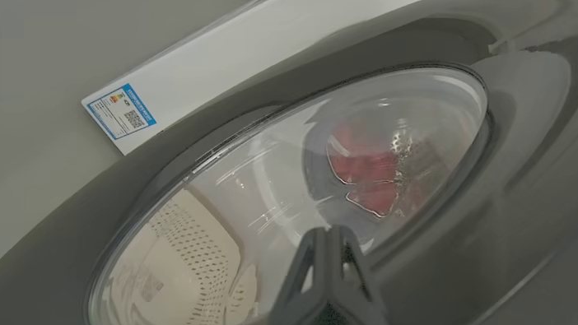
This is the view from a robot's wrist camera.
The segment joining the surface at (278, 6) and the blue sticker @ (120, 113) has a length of three hundred sixteen millimetres.
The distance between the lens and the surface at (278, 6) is four hundred thirty-seven millimetres.
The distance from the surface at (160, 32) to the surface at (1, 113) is three hundred forty-three millimetres.
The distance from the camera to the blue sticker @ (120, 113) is six hundred twenty-four millimetres.
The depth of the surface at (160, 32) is eight hundred twenty-two millimetres.
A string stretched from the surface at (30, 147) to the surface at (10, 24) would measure one hundred seventy-eight millimetres.
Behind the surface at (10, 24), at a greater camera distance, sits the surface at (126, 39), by one hundred fifty-five millimetres.
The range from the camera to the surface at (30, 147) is five hundred eighty-eight millimetres.
